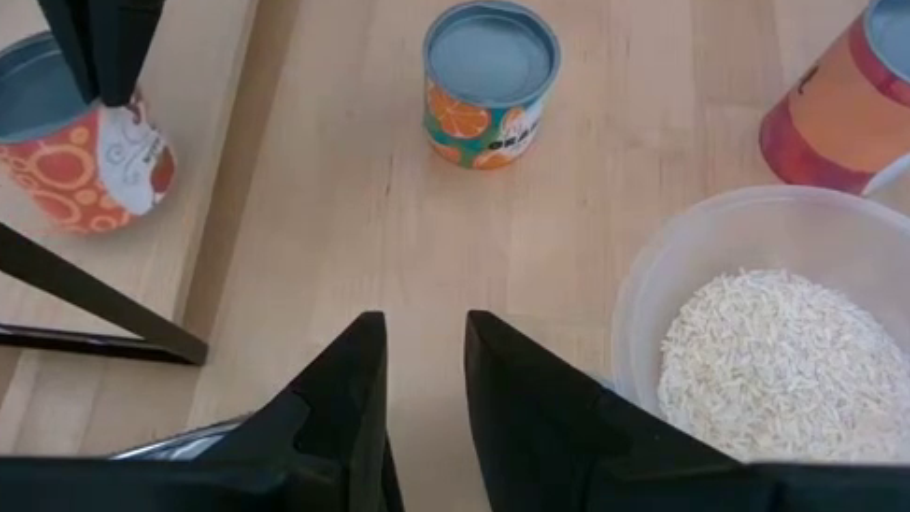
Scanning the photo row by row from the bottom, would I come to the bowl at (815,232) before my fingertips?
No.
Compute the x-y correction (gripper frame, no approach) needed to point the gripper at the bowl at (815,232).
18.8 centimetres right, then 3.6 centimetres down.
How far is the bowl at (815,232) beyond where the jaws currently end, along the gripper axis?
15.2 centimetres.
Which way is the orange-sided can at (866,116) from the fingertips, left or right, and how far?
20.3 centimetres right.
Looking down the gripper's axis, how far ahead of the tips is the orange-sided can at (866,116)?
16.1 centimetres.
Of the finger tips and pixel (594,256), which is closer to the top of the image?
Pixel (594,256).
